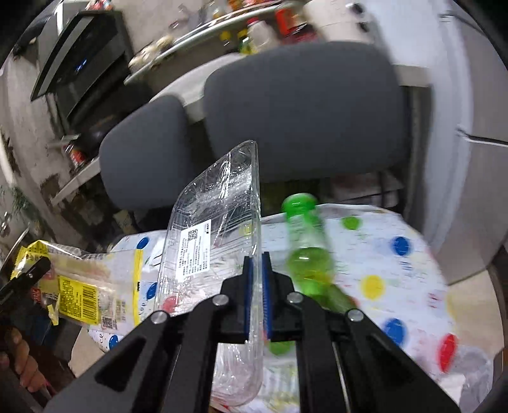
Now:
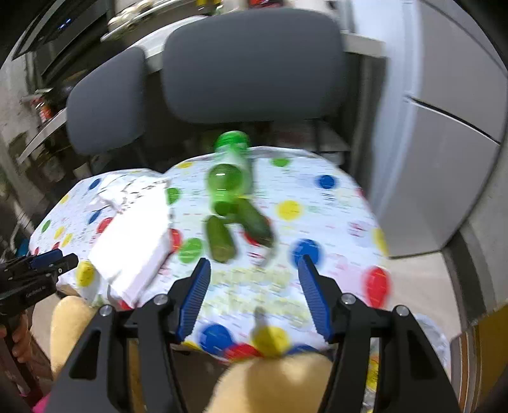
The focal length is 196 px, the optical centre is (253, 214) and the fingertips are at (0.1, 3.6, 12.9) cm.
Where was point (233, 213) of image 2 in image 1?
[320, 298]
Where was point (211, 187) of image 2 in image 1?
[294, 271]
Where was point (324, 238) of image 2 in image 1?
[407, 314]
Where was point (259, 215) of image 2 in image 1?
[345, 297]
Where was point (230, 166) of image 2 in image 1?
[314, 249]
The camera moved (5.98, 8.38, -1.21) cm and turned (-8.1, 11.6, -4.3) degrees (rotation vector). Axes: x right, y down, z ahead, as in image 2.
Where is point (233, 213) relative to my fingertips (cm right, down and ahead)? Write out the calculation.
Same point in image 1: (320, 298)
Lens distortion: too large to triangulate
Depth ~ 26.3 cm
Right of the camera = (x - centre x) * depth / focal length = (233 - 253) * 26.3 / 196 = -2.7 cm
Down from the camera = (y - centre y) * depth / focal length = (213 - 214) * 26.3 / 196 = -0.1 cm
Offset = (right, down, depth) - fingertips = (-2.7, -0.1, 26.3) - (0.1, 3.6, 12.9) = (-2.8, -3.7, 13.4) cm
Between the fingers? no
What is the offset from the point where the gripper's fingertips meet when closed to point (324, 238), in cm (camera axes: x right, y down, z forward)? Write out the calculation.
Same point in image 1: (407, 314)
Lens distortion: too large to triangulate
Depth ~ 22.8 cm
Right of the camera ~ 8.8 cm
Down from the camera ~ 2.9 cm
Offset = (right, down, depth) - fingertips = (8.8, 2.9, 22.8) - (0.1, 3.6, 12.9) = (8.7, -0.7, 9.9) cm
Between the fingers? no
